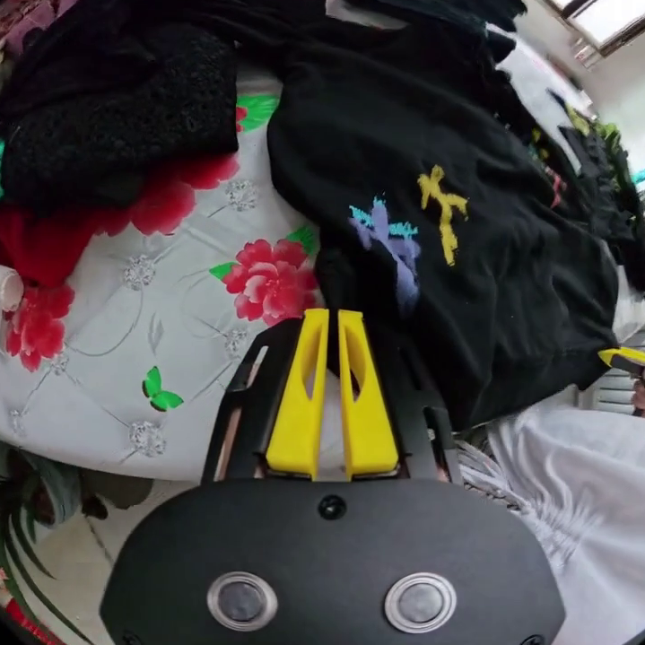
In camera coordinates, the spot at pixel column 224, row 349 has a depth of 229 millimeters.
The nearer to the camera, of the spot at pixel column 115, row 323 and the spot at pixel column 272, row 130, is the spot at pixel column 115, row 323.
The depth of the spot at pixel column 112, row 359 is 204 millimeters.
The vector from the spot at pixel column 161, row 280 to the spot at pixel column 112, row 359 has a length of 96 millimeters.
